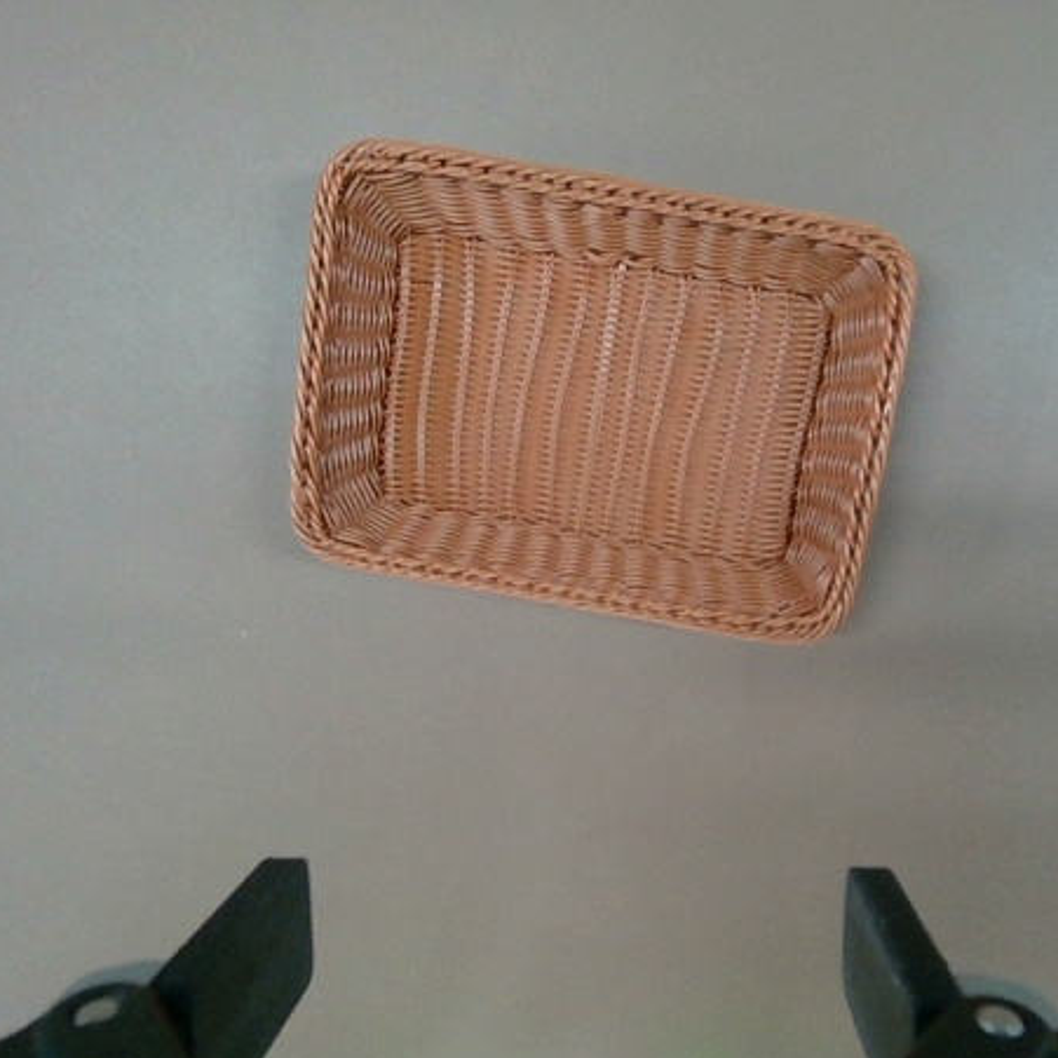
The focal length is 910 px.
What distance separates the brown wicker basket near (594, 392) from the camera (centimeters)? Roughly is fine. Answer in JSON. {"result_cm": 58}
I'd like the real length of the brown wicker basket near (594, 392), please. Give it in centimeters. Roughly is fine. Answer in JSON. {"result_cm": 34}
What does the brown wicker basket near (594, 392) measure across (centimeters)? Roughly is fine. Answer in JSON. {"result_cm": 24}
